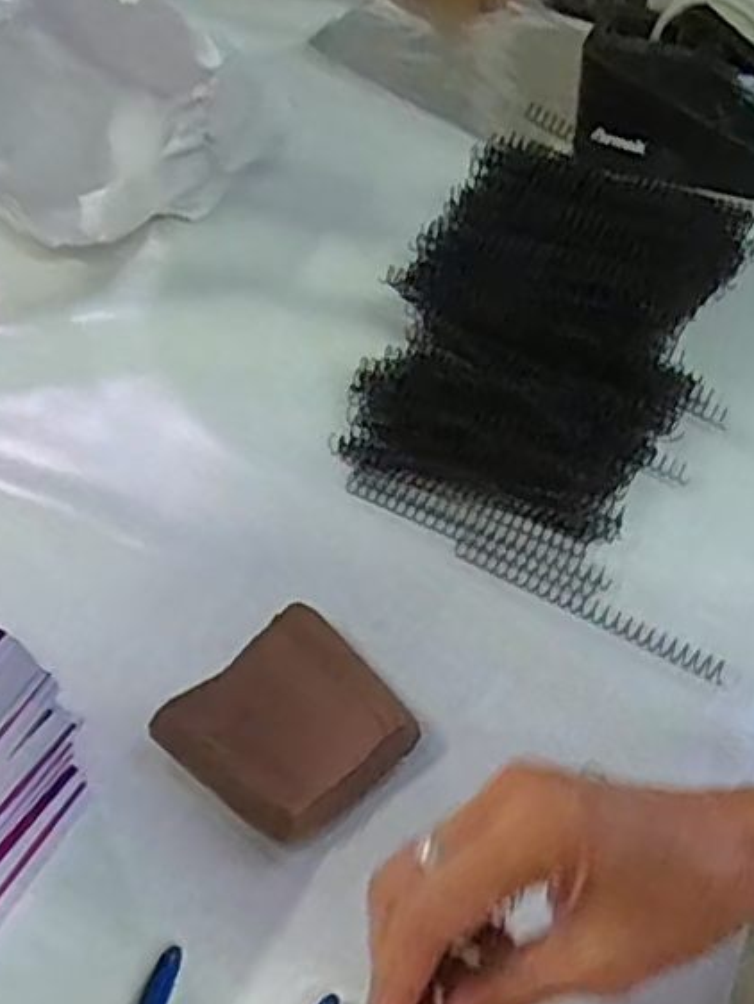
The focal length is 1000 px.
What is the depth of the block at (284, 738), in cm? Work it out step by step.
Edge pixels: (215, 795), (363, 658)
Actual size ≈ 8.8 cm
Size in pixels = √((363 − 215)² + (795 − 658)²) = 202 px
Depth = focal length × actual size / size in pixels = 1000 × 8.8 / 202 = 43.6 cm
